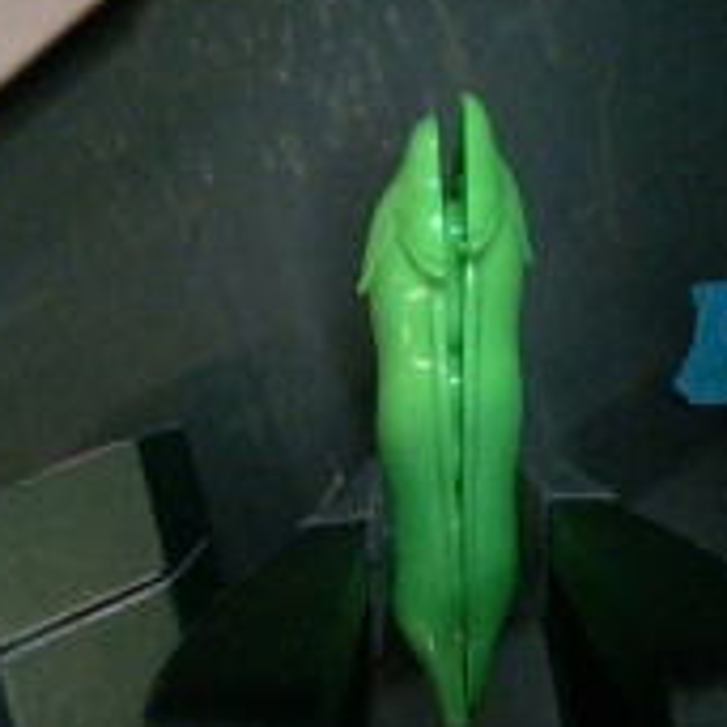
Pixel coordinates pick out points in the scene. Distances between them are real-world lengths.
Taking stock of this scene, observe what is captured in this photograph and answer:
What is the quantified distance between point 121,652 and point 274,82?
98 millimetres

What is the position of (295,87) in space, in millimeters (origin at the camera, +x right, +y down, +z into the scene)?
(-15, -48, 160)

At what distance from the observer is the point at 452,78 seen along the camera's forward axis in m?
0.160

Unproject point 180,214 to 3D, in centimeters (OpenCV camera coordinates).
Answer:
(-4.2, -2.5, 15.8)

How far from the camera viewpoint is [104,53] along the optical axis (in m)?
0.159

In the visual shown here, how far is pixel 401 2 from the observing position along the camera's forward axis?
0.527 feet

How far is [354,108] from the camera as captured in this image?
0.160 m

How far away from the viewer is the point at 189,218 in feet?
0.519

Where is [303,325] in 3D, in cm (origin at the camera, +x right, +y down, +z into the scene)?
(-1.4, -0.7, 15.8)

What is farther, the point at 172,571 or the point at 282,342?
the point at 282,342

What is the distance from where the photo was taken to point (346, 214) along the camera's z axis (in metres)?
0.159

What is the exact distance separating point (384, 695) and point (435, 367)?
0.236 feet

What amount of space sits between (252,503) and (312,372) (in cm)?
2.7

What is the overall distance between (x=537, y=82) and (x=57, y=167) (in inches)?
4.43

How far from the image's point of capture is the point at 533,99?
6.33 inches

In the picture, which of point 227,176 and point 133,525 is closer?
point 133,525

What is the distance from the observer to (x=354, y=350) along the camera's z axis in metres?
0.158

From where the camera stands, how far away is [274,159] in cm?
15.9

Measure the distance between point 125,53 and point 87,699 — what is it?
0.345 ft

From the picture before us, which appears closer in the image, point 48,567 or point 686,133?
point 48,567

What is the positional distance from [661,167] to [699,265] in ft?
0.068
